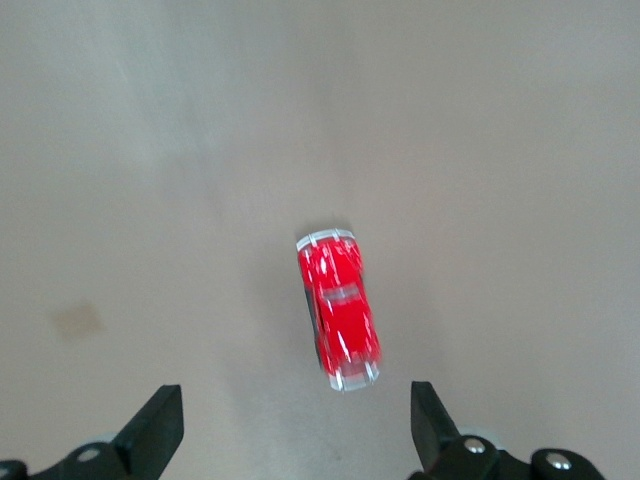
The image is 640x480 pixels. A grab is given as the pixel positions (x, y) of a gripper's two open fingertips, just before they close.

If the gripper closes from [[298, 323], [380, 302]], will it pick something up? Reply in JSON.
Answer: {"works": true}

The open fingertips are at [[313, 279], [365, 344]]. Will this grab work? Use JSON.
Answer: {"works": false, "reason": "too_narrow"}

